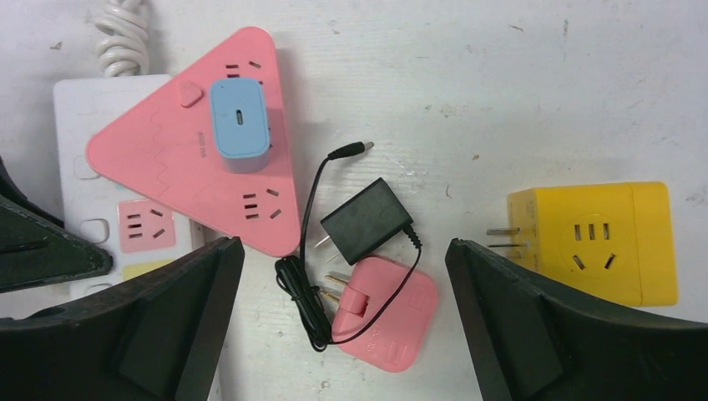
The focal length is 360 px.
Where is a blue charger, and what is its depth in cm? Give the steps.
Pixel: (237, 100)
Edge pixels: (234, 78), (246, 172)
Size in the image = √((246 - 234)² + (172 - 78)²) = 95 px
Physical size ≈ 5.3 cm
Depth = focal length · physical size / size in the image = 360 · 5.3 / 95 = 20.1 cm
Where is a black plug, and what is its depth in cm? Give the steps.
Pixel: (372, 217)
Edge pixels: (335, 245), (397, 199)
Size in the image = √((397 - 335)² + (245 - 199)²) = 77 px
Physical size ≈ 4.8 cm
Depth = focal length · physical size / size in the image = 360 · 4.8 / 77 = 22.4 cm
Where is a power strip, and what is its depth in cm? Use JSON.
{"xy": [149, 236], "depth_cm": 23.5}
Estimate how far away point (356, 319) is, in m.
0.232
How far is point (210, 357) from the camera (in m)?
0.119
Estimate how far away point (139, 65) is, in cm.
26.2
